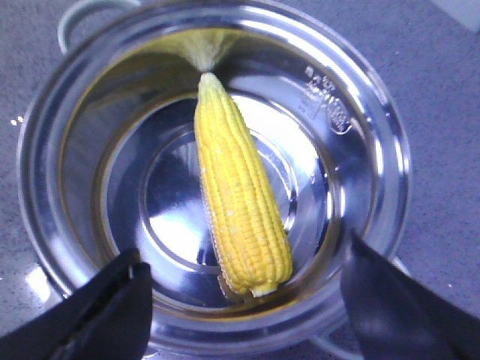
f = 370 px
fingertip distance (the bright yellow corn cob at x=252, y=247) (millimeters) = 133
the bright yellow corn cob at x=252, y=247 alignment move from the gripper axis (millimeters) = 6 right, 64 down
